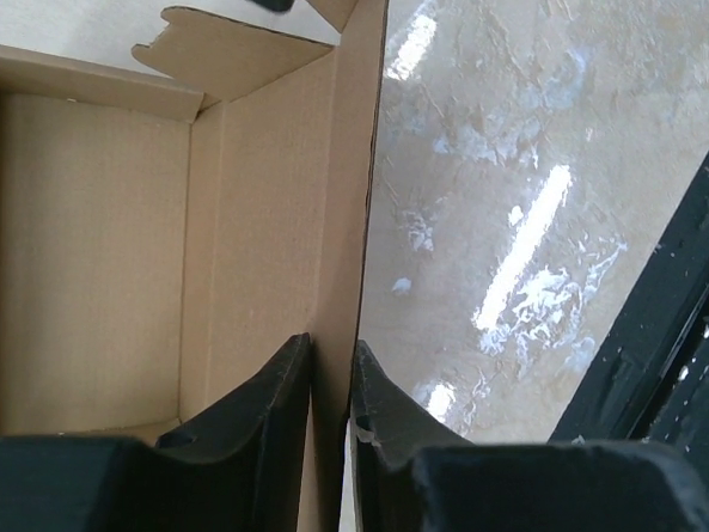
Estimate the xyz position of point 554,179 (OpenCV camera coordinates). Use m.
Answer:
(0.104, -0.045, 0.243)

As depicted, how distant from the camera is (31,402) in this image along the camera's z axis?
226 mm

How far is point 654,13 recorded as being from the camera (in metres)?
0.235

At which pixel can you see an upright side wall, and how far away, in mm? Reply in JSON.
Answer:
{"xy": [332, 350], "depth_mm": 124}

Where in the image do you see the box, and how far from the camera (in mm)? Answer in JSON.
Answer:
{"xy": [109, 243], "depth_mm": 239}

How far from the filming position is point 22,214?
22.4cm

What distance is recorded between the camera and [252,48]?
15.6 centimetres

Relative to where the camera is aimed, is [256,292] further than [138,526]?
Yes

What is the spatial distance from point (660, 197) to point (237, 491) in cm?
26.0

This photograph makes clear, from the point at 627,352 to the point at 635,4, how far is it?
0.179 m

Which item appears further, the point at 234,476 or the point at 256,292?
the point at 256,292

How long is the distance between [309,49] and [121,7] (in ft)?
0.588

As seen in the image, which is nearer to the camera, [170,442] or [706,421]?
[170,442]

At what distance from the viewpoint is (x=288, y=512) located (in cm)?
9.5

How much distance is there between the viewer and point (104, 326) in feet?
0.784

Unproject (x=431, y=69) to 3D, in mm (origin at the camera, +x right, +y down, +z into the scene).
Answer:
(40, -104, 246)

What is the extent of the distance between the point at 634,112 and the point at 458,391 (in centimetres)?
17.1

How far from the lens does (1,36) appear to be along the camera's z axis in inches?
10.53

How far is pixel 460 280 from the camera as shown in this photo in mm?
249
